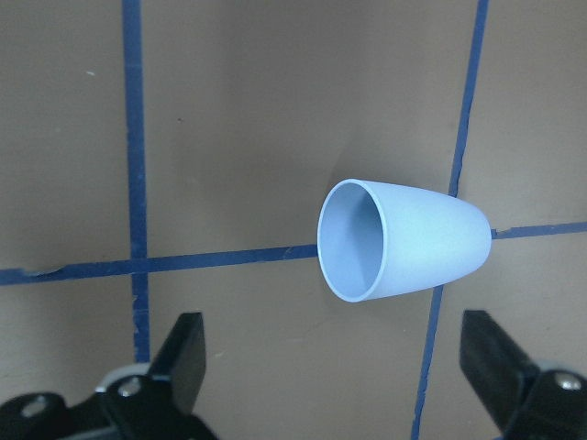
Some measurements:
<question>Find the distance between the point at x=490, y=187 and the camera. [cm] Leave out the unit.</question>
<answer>36.2</answer>
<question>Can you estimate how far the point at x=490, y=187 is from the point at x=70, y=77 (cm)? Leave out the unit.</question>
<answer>31.7</answer>
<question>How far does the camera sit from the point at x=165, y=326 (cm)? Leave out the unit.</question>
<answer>29.0</answer>
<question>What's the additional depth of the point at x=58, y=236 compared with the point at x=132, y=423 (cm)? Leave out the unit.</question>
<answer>16.5</answer>
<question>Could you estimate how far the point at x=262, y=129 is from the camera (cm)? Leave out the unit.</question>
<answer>27.9</answer>
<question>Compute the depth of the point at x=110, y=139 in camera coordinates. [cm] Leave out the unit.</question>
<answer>24.8</answer>
